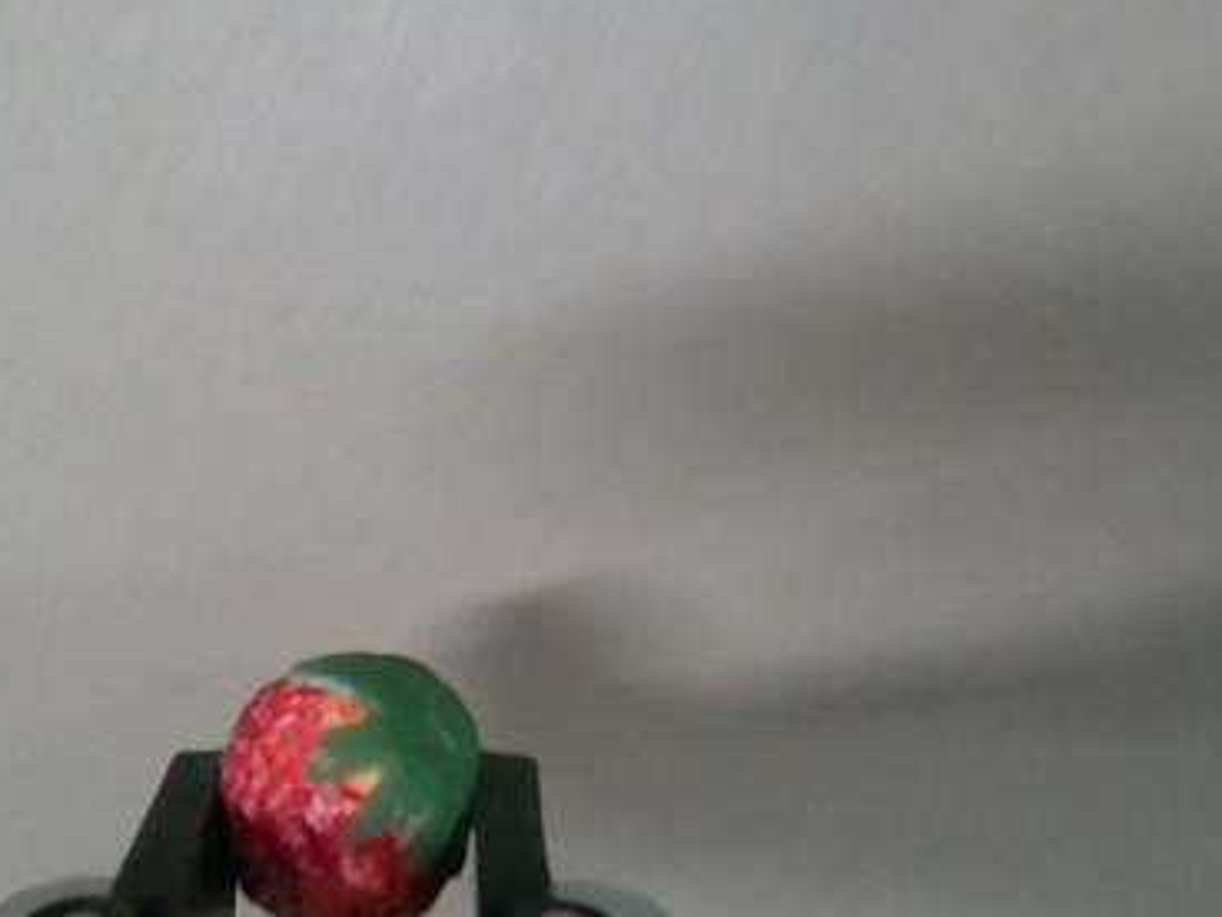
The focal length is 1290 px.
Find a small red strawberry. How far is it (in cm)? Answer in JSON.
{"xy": [350, 759], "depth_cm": 14.3}
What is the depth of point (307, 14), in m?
0.193
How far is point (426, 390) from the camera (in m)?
0.198
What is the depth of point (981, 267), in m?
0.174
